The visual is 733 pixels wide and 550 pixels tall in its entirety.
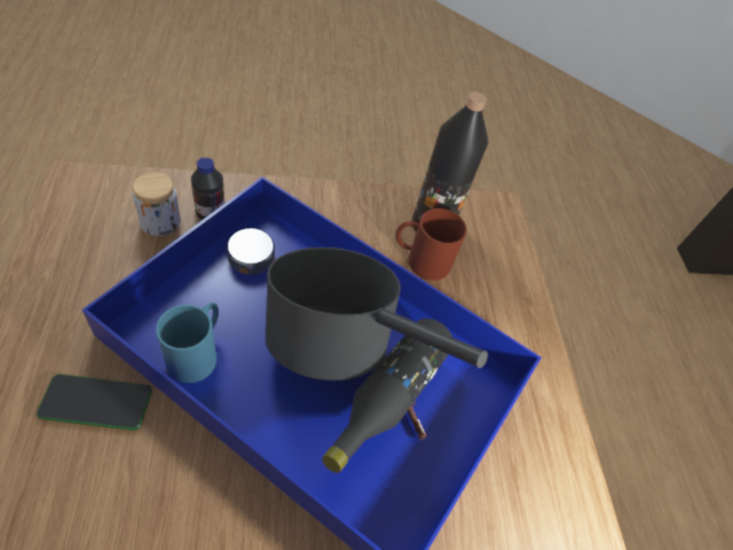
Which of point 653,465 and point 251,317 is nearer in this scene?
point 251,317

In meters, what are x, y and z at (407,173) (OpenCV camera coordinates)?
(0.164, -0.410, 2.274)

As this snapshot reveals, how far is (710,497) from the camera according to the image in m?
1.632

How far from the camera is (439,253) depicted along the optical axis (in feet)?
3.314

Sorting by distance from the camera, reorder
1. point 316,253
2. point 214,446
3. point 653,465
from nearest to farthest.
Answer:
1. point 214,446
2. point 316,253
3. point 653,465

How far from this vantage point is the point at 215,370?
89.6cm

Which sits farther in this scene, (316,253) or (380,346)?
(316,253)

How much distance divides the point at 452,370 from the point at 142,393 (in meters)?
0.498

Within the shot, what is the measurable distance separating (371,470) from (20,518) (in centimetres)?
47.2

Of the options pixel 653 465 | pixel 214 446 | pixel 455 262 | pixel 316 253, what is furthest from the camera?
pixel 653 465

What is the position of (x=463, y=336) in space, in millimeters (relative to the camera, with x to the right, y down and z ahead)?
(172, 109, 998)

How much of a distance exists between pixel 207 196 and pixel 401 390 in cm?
50.8

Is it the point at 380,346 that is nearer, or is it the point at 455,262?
the point at 380,346

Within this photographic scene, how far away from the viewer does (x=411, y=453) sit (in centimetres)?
86.2

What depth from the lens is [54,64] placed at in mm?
2357

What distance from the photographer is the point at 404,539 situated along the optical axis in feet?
2.580

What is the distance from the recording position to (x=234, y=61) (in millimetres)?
2555

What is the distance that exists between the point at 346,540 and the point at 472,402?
0.301 m

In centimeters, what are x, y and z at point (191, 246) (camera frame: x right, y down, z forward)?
(-30.8, -4.9, 99.2)

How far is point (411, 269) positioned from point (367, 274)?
17.3 cm

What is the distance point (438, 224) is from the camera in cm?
107.0

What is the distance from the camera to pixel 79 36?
249.9 centimetres

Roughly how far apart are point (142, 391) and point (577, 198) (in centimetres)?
198.0
